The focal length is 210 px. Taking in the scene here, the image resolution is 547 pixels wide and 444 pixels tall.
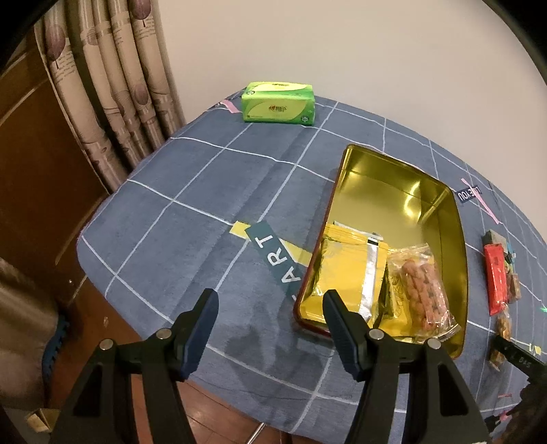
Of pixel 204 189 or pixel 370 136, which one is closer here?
pixel 204 189

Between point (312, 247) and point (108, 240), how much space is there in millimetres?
271

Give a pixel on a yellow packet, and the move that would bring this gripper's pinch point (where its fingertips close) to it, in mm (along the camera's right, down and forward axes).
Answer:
[345,273], offset (65, -2, 39)

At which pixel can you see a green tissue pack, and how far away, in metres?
[278,105], 0.326 metres

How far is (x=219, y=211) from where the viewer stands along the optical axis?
0.25m

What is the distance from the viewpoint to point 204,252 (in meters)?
0.22

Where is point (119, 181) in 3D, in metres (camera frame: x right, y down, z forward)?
(-0.552, -0.200, 0.609)

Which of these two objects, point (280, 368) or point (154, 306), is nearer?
point (280, 368)

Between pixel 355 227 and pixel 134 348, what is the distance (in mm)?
239

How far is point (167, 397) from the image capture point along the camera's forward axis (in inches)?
1.65

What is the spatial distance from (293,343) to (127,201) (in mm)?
296

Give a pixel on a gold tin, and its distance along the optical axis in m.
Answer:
[394,191], 0.268 m

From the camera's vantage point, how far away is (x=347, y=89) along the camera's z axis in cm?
39.7

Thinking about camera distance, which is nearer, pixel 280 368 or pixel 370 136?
pixel 280 368

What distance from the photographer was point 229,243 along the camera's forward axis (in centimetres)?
22.6

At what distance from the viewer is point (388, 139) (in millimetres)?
348

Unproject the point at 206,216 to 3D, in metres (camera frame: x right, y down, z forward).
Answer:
(-0.077, -0.024, 0.246)

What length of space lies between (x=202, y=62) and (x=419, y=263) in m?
0.76

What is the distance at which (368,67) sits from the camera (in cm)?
32.6

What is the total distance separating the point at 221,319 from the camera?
0.598 feet
